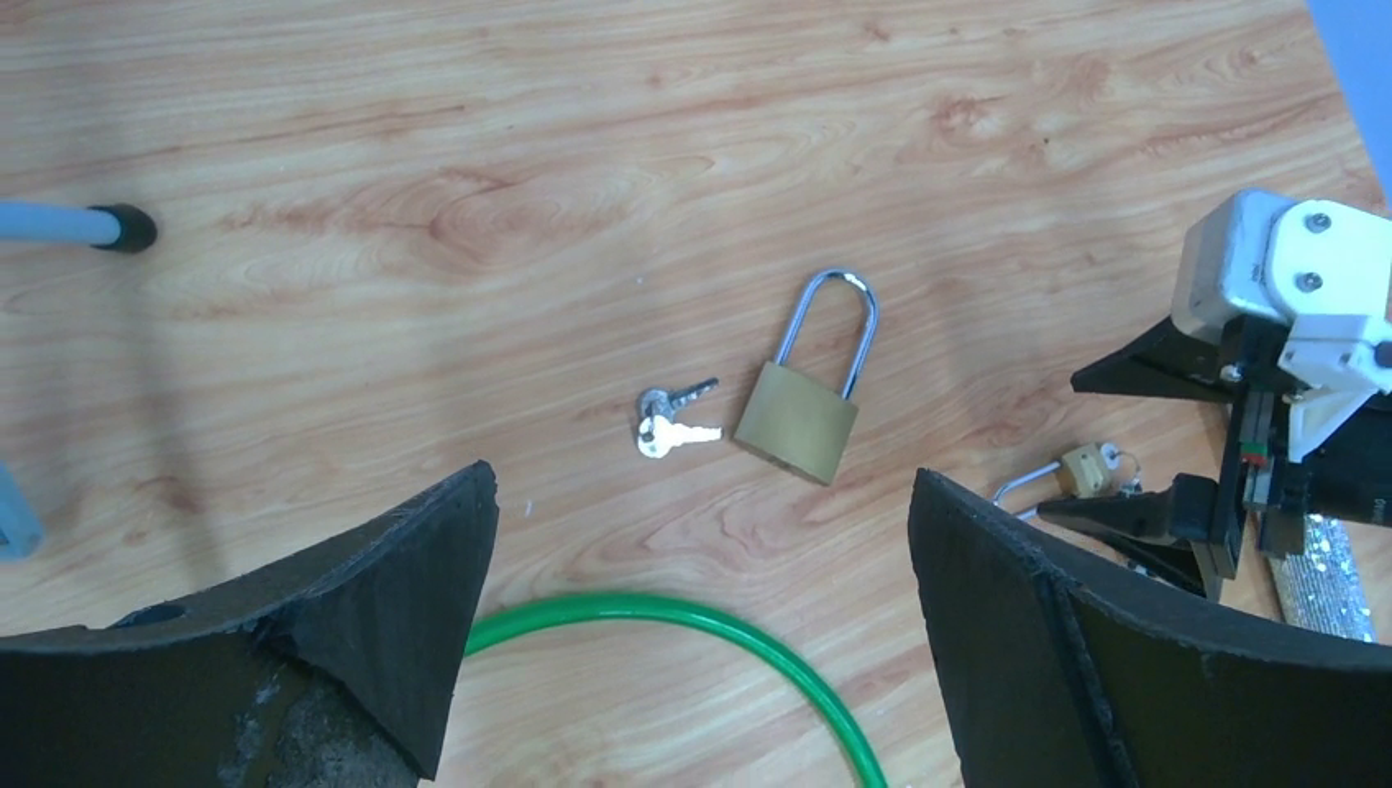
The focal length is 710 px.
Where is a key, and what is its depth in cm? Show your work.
Position in the image: (663, 435)
Endpoints: (639, 436), (721, 436)
Span in pixels = 721 − 639 = 82 px
Actual span ≈ 4.2 cm
Depth = focal length × actual span / span in pixels = 710 × 4.2 / 82 = 36.4 cm
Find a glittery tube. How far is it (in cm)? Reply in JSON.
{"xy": [1322, 598], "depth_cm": 41.9}
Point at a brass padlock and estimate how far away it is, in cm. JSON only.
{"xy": [800, 417], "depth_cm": 35.9}
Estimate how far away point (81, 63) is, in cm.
30.7
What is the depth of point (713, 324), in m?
0.371
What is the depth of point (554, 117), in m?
0.364
